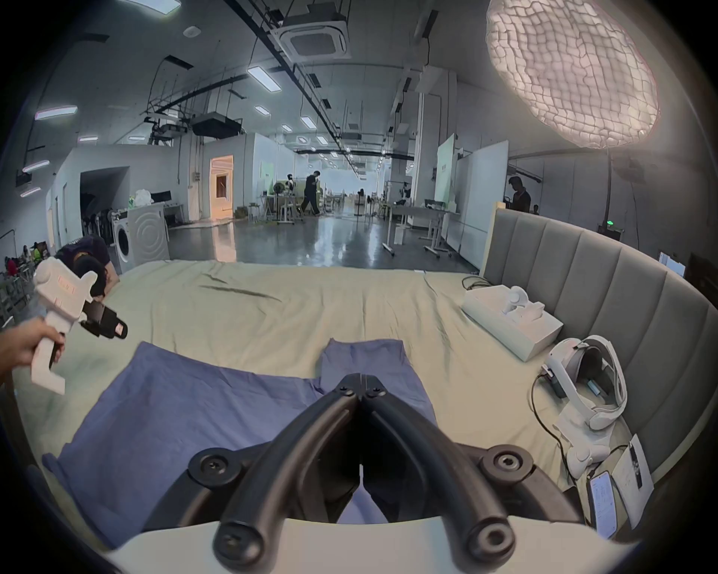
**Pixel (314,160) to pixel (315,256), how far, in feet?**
Close to 17.0 ft.

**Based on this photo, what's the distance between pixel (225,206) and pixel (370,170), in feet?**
Best guess: 17.1 ft.

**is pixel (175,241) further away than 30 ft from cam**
No.

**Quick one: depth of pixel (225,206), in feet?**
20.7 ft from the camera.

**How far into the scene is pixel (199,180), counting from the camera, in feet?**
I'd estimate 18.1 ft.

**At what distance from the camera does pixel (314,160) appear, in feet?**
Roughly 20.7 ft.

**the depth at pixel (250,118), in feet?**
Its depth is about 16.7 ft.

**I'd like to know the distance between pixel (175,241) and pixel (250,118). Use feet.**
Close to 16.3 ft.

